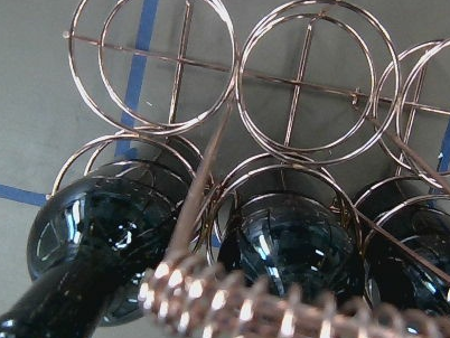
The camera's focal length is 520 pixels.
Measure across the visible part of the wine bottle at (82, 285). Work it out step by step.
Actual size ≈ 5.6 cm
Endpoints: (27, 258), (136, 311)
Apparent size = √((136 − 27)² + (311 − 258)²) = 121 px
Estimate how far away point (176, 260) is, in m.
0.082
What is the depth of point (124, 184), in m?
0.237
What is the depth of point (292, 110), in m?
0.382
